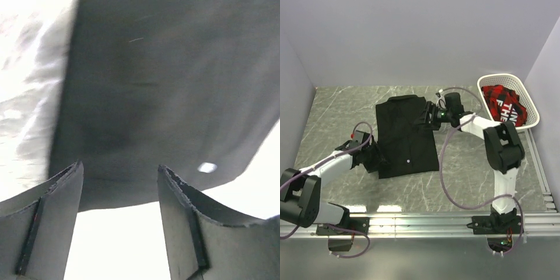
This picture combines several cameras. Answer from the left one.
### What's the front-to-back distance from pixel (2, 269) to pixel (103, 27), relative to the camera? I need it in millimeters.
81 mm

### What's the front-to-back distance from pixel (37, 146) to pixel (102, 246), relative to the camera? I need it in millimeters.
102 mm

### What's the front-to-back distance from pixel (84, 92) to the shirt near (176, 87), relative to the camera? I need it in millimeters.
33 mm

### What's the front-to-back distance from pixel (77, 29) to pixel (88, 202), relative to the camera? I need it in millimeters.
70 mm

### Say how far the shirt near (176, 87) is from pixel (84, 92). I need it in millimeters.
77 mm

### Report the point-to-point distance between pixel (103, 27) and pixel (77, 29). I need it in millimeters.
17 mm

